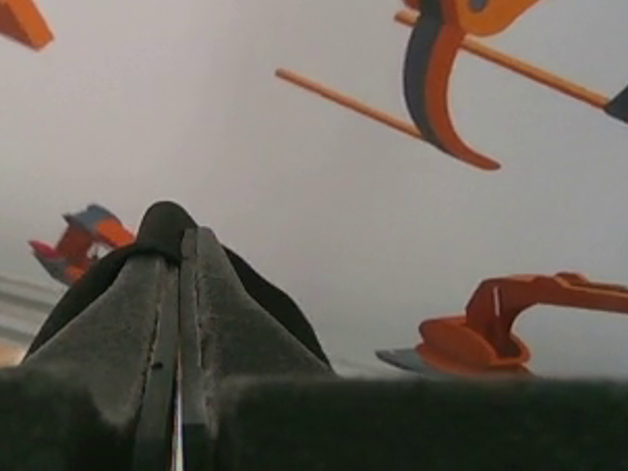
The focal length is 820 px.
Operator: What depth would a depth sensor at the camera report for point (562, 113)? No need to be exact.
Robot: 32 centimetres.
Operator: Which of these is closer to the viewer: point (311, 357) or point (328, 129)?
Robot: Point (311, 357).
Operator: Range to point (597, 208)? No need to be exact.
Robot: 36 centimetres.
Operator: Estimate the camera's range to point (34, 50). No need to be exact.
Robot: 40 centimetres.
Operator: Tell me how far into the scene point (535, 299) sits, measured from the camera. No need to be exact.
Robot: 44 centimetres.
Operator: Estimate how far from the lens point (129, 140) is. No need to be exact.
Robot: 44 centimetres.
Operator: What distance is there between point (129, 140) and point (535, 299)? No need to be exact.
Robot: 23 centimetres.
